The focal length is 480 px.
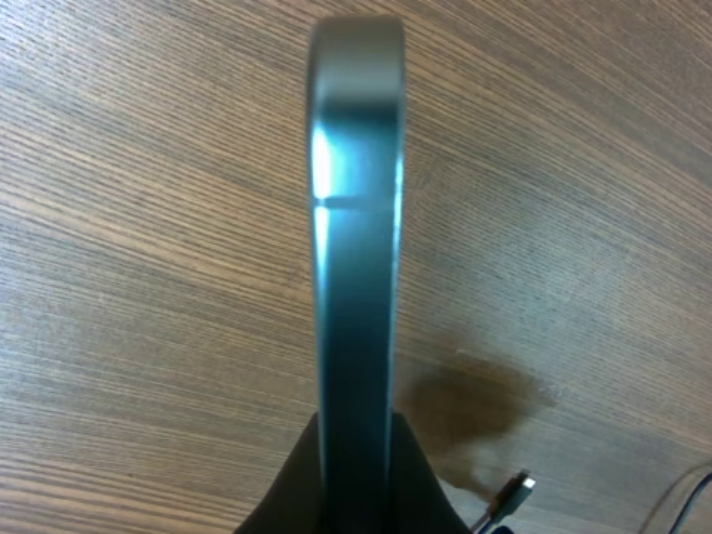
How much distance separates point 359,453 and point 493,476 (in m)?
0.294

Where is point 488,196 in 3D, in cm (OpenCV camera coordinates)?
(6.7, -3.6, 24.4)

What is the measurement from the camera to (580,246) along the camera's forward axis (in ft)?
0.874

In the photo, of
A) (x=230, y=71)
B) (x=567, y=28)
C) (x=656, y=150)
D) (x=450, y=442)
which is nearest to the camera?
(x=230, y=71)

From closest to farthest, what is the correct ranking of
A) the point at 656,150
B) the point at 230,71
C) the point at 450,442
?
the point at 230,71 → the point at 656,150 → the point at 450,442

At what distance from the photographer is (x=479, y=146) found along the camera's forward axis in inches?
9.20

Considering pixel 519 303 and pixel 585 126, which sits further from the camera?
pixel 519 303

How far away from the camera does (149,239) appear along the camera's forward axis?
217 millimetres

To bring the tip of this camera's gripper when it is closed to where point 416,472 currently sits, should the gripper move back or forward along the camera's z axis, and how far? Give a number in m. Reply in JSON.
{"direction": "back", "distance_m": 0.027}

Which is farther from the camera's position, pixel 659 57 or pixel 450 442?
pixel 450 442

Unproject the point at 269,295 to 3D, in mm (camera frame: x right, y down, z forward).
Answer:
(-43, 14, 238)

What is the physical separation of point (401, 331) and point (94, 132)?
17.2 cm

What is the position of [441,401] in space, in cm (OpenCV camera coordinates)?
(5.0, 7.9, 28.4)

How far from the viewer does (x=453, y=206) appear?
9.53 inches

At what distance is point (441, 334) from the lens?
267 mm

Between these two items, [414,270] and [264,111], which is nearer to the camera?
[264,111]

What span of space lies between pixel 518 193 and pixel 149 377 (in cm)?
20.9

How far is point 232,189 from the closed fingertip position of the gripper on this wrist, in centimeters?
15.0

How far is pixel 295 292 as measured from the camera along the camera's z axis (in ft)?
0.788

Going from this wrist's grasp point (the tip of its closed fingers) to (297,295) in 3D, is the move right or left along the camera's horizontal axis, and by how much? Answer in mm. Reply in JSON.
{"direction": "left", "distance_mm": 29}

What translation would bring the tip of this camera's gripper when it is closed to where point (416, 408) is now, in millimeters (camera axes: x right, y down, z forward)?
(35, 49, 186)

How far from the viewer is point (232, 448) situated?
0.868ft

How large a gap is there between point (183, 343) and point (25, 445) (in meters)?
0.095

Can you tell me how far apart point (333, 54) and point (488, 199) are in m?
0.211

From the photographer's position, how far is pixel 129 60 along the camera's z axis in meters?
0.191

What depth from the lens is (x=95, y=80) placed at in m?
0.191

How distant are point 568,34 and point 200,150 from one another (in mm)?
178
